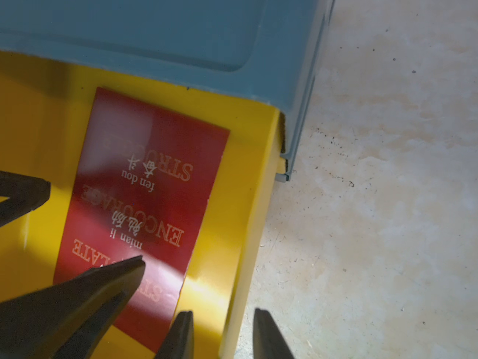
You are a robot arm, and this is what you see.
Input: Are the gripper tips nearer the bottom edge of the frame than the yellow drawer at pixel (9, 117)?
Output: Yes.
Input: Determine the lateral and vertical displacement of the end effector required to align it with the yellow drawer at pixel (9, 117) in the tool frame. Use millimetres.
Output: I'd say 143 mm to the left and 46 mm up.
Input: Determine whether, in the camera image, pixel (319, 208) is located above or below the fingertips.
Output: In the camera image, pixel (319, 208) is above the fingertips.
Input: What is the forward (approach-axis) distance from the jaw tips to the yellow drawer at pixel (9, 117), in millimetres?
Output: Roughly 97 mm ahead of the tips.
